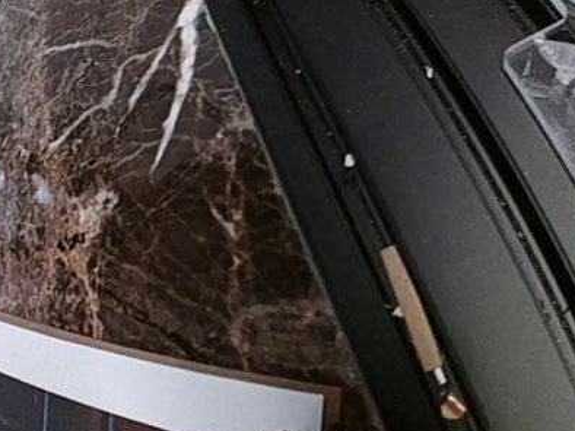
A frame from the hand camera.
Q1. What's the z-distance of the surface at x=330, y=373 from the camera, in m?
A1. Maybe 0.105 m.

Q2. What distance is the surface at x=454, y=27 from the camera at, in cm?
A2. 11.0 cm or so.

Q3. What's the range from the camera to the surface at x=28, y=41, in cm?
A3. 17.0 cm or so.

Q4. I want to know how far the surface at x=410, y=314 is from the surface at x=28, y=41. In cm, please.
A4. approx 17.0 cm

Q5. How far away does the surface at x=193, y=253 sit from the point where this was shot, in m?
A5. I'd estimate 0.123 m.

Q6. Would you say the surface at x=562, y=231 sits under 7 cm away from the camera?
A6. Nope.

